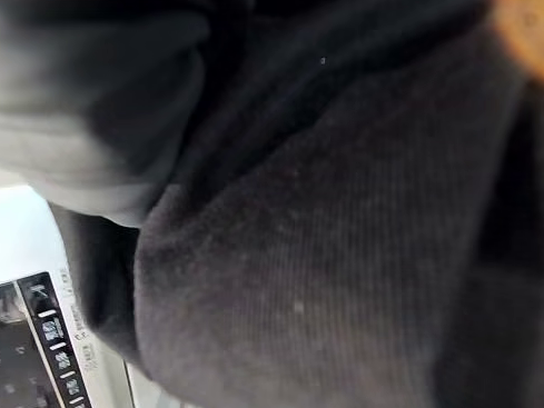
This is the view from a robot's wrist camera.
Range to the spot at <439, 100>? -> 53 millimeters
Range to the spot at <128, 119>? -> 55 millimeters
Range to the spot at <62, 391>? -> 226 millimeters
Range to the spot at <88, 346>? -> 225 millimeters
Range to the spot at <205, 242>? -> 63 millimeters
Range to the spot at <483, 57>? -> 53 millimeters
